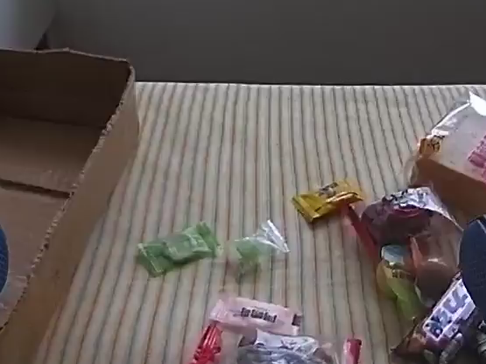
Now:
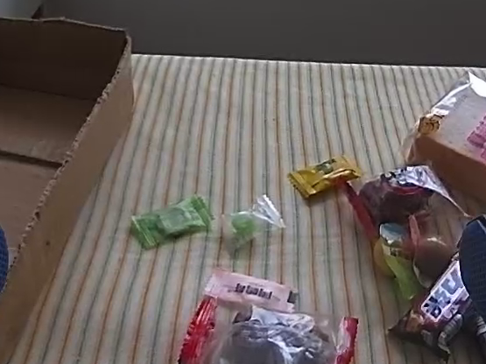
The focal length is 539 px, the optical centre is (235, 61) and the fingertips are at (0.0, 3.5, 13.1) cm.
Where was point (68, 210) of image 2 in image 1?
[76, 239]
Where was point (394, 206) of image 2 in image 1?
[396, 229]
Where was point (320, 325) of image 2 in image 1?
[323, 347]
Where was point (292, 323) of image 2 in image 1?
[296, 346]
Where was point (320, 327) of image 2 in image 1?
[323, 349]
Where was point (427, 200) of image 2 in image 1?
[429, 221]
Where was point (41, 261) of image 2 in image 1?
[50, 290]
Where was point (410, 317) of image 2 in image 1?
[412, 337]
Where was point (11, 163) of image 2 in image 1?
[19, 193]
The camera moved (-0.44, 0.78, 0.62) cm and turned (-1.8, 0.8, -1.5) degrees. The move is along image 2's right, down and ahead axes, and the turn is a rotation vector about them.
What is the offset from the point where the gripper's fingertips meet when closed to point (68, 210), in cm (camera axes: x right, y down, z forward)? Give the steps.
Match in image 1: (76, 239)
Lens distortion: too large to triangulate
Depth by eye: about 28.6 cm
Right of the camera: about -9.4 cm
Down from the camera: about 8.4 cm
Offset = (right, down, depth) - fingertips = (-9.4, 8.4, 28.6) - (0.0, 3.5, 13.1) = (-9.4, 4.9, 15.5) cm
Would closing now pinch that exact spot? no
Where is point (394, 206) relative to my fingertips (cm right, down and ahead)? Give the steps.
Match in image 1: (396, 229)
Lens distortion: too large to triangulate
Depth by eye: about 30.4 cm
Right of the camera: about 9.5 cm
Down from the camera: about 8.7 cm
Offset = (right, down, depth) - fingertips = (9.5, 8.7, 30.4) - (0.0, 3.5, 13.1) = (9.5, 5.2, 17.3) cm
Would closing now pinch that exact spot? no
